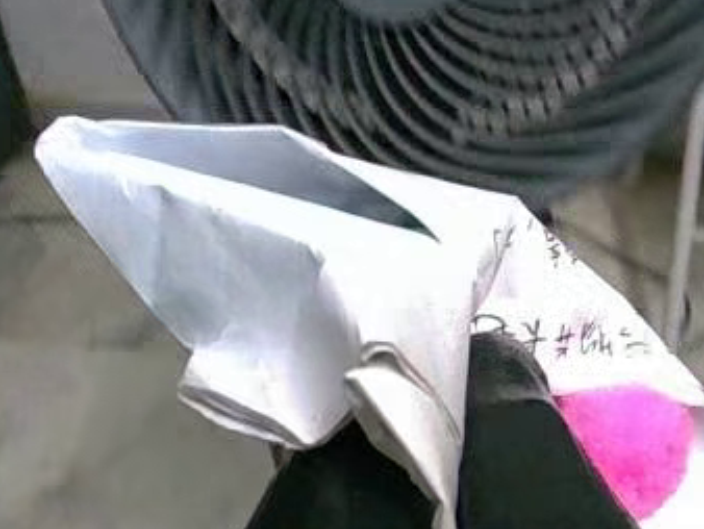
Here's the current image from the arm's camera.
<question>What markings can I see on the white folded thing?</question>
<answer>It has dark handwritten marks and a bright pink rounded patch.</answer>
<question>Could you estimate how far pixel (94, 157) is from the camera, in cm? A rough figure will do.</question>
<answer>9</answer>
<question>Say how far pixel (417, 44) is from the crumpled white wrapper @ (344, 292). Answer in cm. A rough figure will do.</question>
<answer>28</answer>
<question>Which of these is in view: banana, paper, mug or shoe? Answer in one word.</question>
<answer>Paper</answer>
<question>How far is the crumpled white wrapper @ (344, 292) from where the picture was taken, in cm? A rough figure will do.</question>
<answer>7</answer>
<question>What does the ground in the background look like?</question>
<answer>It is a plain greyish floor with faint lines, like tiles.</answer>
